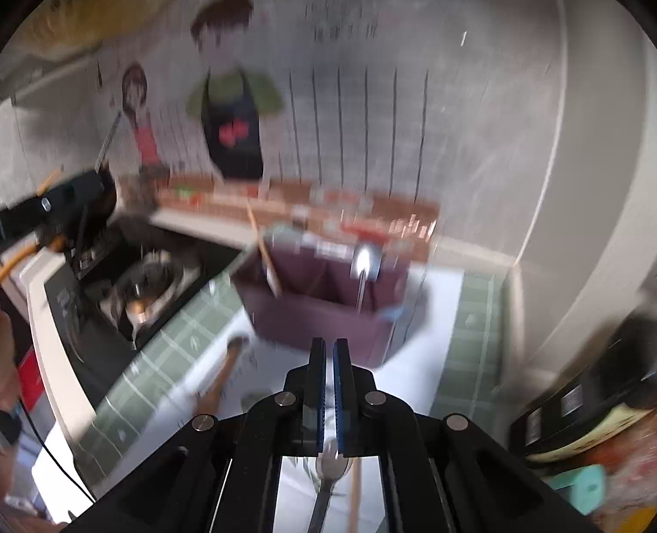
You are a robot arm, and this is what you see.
Query: Distance between the chopstick at 354,493 and the spot at pixel 242,190 please
Report lengths in cm.
Result: Approximately 56.2 cm.
Query: Which is further off, the chopstick at 354,493 or the spot at pixel 310,199?
Result: I think the spot at pixel 310,199.
Query: Is the wooden spoon at 220,381 more distant from the camera than 16 cm? Yes or no?
Result: Yes
Query: Guess how far the purple utensil holder at 322,316 is from the lens. Report lengths in cm.
Result: It's roughly 26.1 cm from the lens.
Query: For this image, determine the depth of the gas stove at 144,286. Report lengths in cm.
Result: About 39.9 cm.
Query: i need the depth for the spot at pixel 242,190
Report lengths in cm.
Result: Somewhere near 53.7 cm.
Query: I'd like the distance from the camera to the metal spoon at 364,260. Report lengths in cm.
Result: About 29.7 cm from the camera.
Query: Checking: how far is the spot at pixel 344,297 from my camera right now? Report lengths in cm.
Result: 32.9 cm from the camera.
